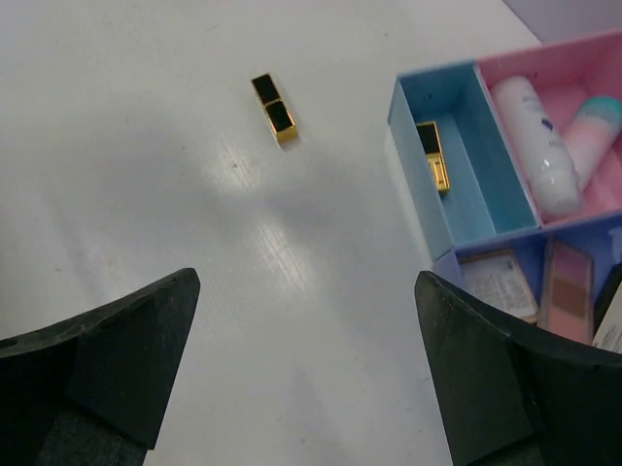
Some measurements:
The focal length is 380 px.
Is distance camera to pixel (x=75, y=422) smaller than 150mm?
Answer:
yes
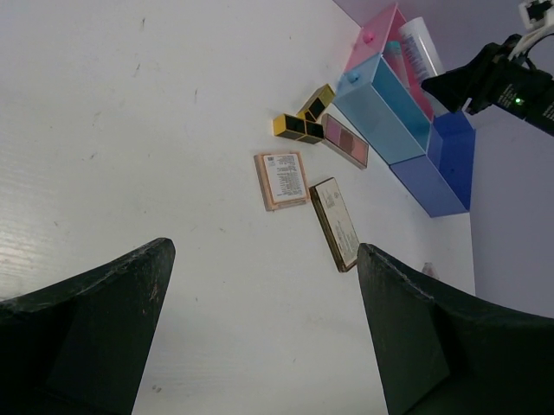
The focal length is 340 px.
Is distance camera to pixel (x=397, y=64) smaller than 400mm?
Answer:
no
